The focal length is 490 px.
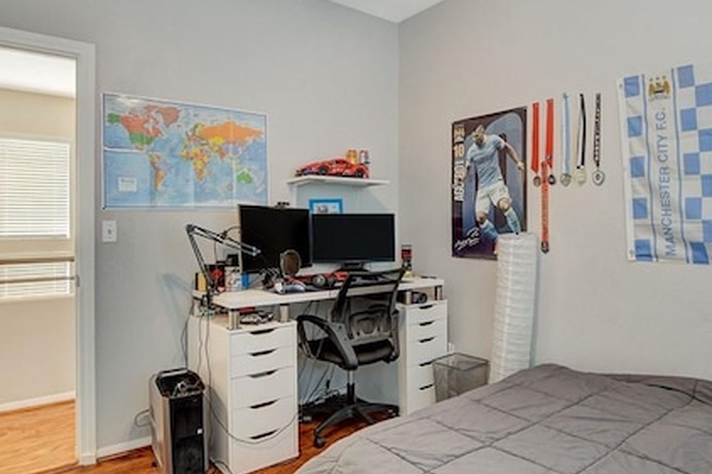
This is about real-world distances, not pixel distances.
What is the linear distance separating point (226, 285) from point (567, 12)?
96.6 inches

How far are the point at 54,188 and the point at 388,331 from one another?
356 cm

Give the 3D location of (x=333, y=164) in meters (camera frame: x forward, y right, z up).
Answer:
(3.26, -0.14, 0.48)

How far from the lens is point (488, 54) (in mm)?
3041

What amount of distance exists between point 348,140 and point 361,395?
1.83m

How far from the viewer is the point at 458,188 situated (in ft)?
10.7

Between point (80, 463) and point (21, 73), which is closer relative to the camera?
point (80, 463)

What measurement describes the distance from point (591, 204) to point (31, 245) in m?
4.68

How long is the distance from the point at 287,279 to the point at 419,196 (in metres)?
1.19

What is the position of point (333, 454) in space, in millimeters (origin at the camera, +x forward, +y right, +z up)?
(1704, -68, -727)

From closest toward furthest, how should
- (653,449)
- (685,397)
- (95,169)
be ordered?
1. (653,449)
2. (685,397)
3. (95,169)

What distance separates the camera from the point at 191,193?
295cm

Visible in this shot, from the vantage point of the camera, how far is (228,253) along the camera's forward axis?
3047 mm

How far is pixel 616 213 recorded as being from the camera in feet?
7.82

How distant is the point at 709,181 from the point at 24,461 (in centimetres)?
366

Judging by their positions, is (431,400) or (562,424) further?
(431,400)

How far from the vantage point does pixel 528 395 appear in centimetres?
208

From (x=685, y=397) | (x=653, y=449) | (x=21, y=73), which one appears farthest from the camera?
(x=21, y=73)

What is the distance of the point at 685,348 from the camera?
7.01ft

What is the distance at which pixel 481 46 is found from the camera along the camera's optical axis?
10.1ft

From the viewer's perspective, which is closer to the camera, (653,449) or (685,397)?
(653,449)

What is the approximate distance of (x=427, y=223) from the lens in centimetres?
355

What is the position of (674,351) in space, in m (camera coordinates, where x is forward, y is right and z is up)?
(2.18, 1.48, -0.53)
